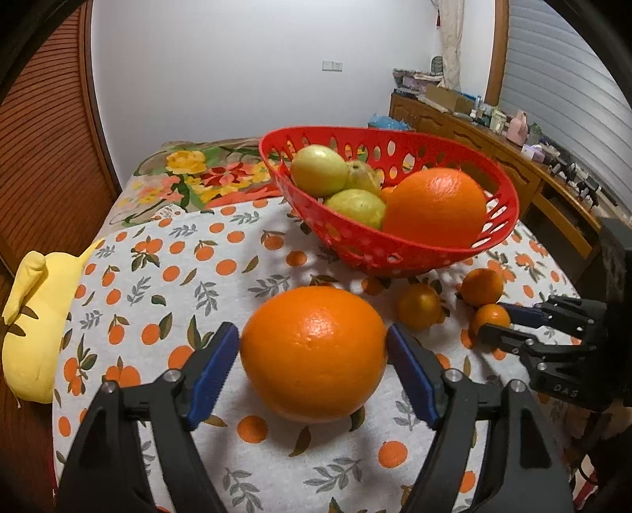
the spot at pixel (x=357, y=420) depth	0.137 m.
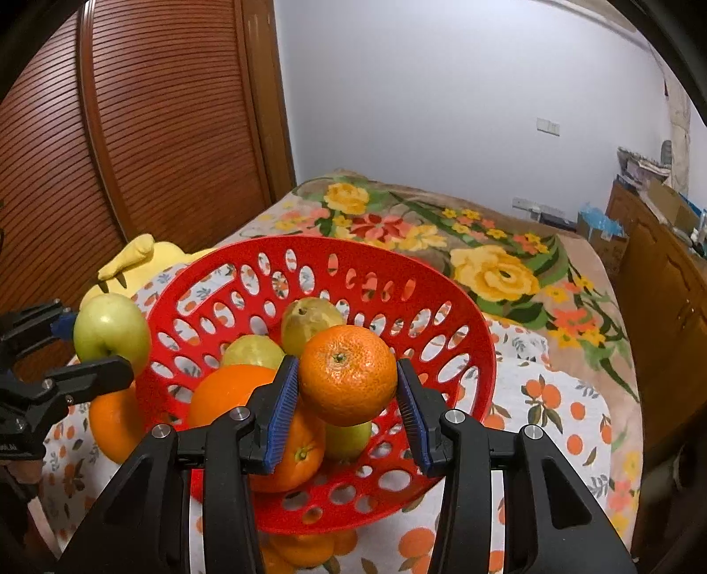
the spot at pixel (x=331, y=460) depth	0.158 m.
